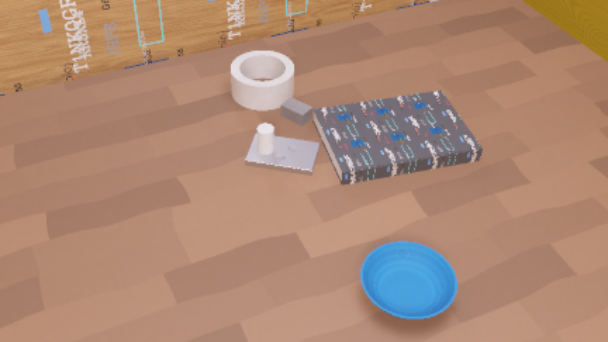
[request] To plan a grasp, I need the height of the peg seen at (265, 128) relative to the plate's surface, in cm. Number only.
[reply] 4
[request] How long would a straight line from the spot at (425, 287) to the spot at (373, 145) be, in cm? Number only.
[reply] 25
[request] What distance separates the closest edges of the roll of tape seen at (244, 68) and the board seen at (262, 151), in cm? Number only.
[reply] 7
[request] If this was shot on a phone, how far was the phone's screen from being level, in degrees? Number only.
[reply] 47
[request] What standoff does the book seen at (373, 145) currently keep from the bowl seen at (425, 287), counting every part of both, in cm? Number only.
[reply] 14
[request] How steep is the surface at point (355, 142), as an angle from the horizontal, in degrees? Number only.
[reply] 0
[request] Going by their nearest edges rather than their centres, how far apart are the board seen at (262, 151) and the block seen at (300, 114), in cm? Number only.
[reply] 4
